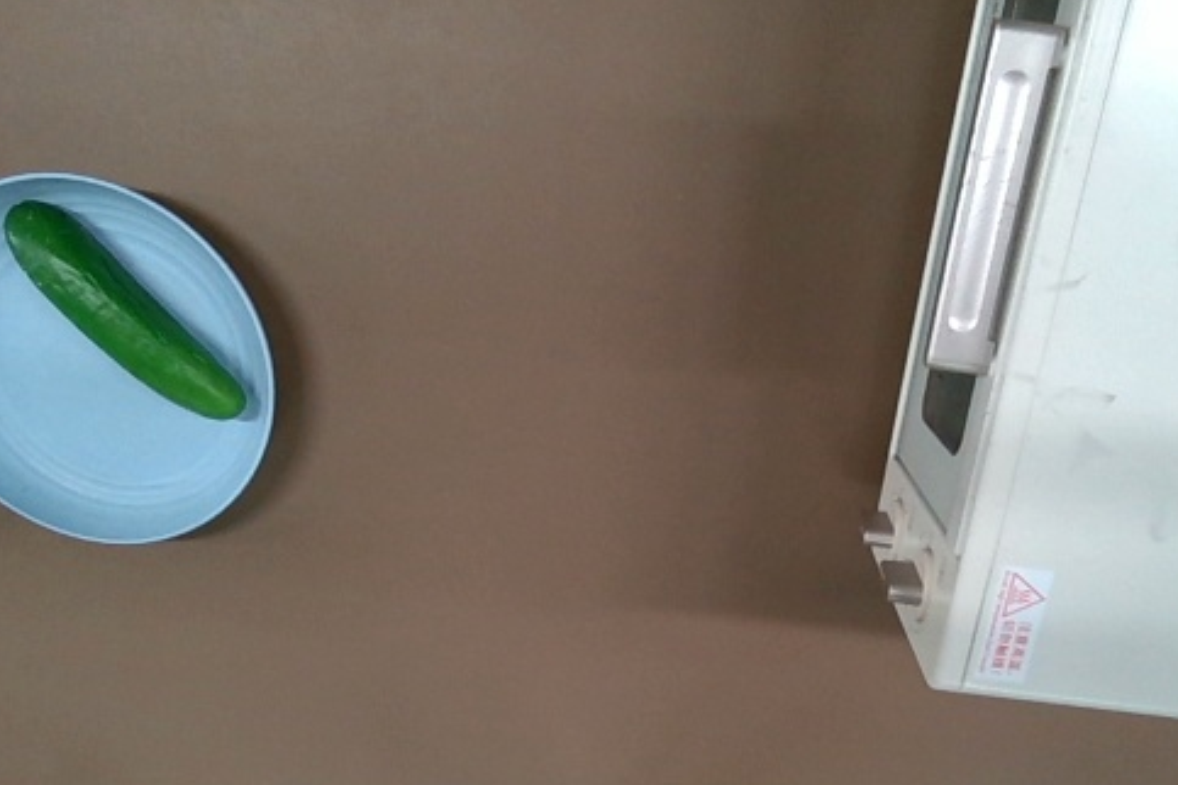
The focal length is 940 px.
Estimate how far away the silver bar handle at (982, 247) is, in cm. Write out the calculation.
Real size: about 13.3 cm
Edges: (956, 372), (1030, 24)
Size in the image = sqrt((1030 - 956)^2 + (372 - 24)^2) = 356 px
Depth = focal length * real size / size in the image = 940 * 13.3 / 356 = 35.1 cm
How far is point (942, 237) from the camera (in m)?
0.515
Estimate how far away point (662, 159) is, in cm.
54.2
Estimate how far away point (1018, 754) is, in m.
0.671
